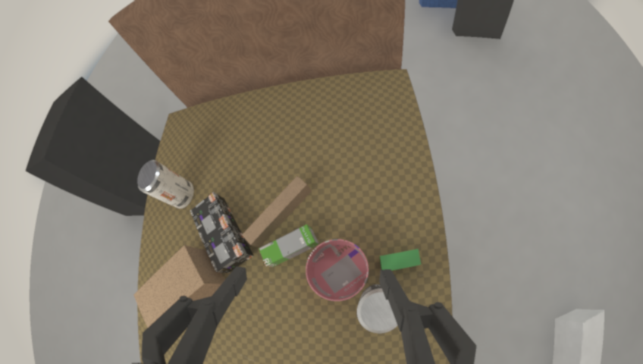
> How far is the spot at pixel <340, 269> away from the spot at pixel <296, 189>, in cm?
15 cm
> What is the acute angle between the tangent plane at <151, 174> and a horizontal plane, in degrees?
1°
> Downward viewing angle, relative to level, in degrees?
66°
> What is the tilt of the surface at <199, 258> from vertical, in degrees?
0°
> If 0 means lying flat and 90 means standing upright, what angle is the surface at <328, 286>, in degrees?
0°
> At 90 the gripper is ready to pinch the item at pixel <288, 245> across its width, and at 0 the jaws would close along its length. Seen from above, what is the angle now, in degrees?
27°
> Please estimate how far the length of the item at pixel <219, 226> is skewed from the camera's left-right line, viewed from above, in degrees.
56°
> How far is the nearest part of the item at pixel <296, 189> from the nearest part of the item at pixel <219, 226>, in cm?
1 cm
